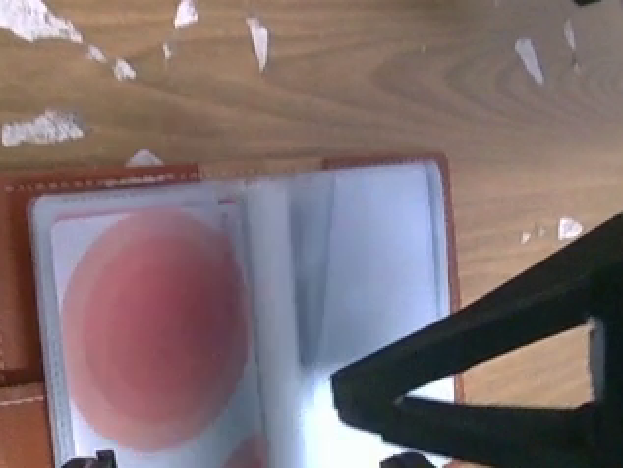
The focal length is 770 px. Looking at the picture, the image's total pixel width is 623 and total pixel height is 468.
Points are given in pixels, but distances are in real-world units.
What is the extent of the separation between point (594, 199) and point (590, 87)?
0.156 ft

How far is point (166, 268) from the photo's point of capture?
17.2cm

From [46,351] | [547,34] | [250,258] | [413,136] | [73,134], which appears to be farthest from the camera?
[547,34]

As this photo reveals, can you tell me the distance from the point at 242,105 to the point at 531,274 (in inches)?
3.36

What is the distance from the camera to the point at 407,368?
7.00 inches

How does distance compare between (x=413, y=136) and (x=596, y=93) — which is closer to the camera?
(x=413, y=136)

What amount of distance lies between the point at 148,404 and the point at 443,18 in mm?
169

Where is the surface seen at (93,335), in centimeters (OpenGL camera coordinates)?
(-4.6, -2.1, -15.8)

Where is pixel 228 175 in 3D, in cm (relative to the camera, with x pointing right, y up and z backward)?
(-2.2, 1.5, -19.9)

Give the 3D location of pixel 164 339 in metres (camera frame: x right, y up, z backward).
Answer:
(-0.033, -0.024, -0.172)

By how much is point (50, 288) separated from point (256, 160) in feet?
0.246

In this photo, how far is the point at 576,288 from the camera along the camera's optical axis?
0.166 meters

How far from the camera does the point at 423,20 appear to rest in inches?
10.23

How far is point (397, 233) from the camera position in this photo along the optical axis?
23.0cm

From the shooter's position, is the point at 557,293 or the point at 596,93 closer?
the point at 557,293

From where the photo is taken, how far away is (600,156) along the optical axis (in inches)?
13.46

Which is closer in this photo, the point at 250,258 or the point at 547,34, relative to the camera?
the point at 250,258

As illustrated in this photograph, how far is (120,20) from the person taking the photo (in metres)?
0.180

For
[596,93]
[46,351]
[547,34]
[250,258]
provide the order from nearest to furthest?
[46,351] → [250,258] → [547,34] → [596,93]

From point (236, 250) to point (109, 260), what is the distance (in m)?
0.037

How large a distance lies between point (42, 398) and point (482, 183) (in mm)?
181

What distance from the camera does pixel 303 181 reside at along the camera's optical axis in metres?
0.207

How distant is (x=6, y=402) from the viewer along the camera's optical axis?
14.7 centimetres
